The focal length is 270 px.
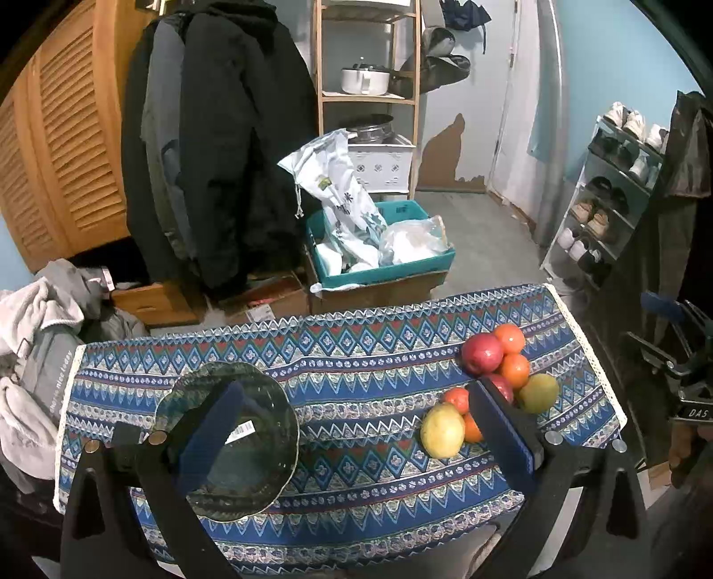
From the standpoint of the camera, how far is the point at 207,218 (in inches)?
19.94

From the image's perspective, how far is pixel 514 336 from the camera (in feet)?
1.39

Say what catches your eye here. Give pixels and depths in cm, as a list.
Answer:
- fruit (441, 430): 31.5 cm
- bowl (268, 428): 35.5 cm

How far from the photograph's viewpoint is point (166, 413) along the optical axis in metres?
0.33

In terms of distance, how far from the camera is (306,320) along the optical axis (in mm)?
463

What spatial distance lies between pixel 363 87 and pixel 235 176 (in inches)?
18.60

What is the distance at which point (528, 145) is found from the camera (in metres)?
1.30

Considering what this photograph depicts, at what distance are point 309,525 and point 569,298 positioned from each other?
53.48 inches

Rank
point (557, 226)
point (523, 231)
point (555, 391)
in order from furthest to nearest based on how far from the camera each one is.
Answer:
1. point (523, 231)
2. point (557, 226)
3. point (555, 391)

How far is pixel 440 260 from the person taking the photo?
0.67 meters

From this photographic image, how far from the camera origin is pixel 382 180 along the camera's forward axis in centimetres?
78.6

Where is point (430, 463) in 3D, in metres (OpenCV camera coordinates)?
(0.109, 0.233, 0.330)

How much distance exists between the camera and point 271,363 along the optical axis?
431mm

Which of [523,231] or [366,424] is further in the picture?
[523,231]

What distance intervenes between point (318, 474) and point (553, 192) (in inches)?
66.12

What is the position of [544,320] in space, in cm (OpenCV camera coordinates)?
(42.2, 4.4, 50.0)

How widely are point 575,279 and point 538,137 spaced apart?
3.102 feet

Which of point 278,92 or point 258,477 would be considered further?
point 278,92
